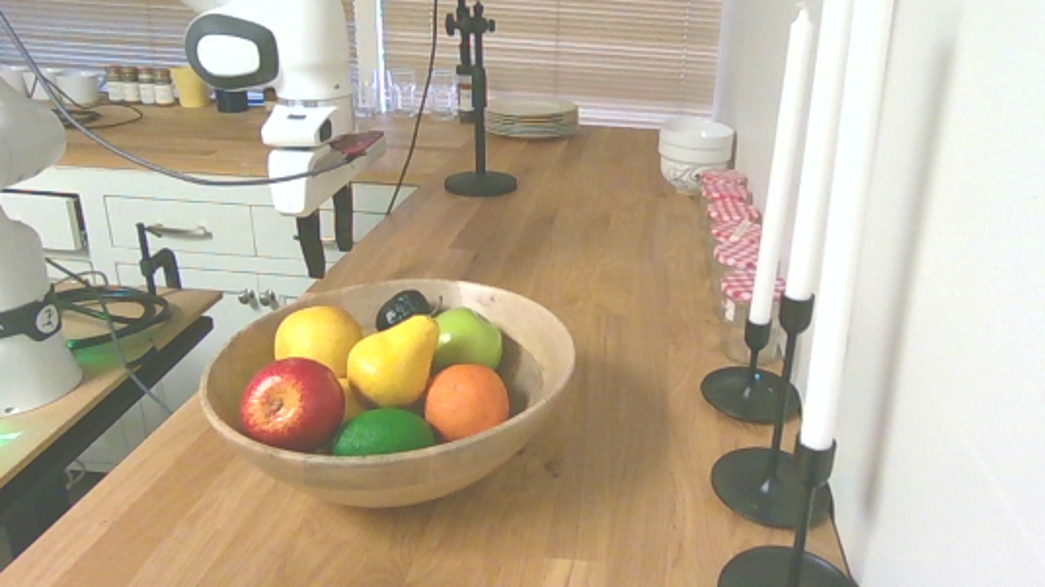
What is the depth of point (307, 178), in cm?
85.7
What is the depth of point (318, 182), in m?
0.899
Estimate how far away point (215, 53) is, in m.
0.848
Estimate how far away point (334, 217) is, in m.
1.014
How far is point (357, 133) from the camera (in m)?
1.012
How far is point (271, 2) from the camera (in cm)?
84.8
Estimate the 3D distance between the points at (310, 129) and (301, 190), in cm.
6.8
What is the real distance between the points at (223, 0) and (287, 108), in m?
0.193
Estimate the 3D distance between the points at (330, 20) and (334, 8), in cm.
1.5
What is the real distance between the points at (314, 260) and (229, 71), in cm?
24.0
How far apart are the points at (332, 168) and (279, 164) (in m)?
0.091
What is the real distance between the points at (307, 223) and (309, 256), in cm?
4.8
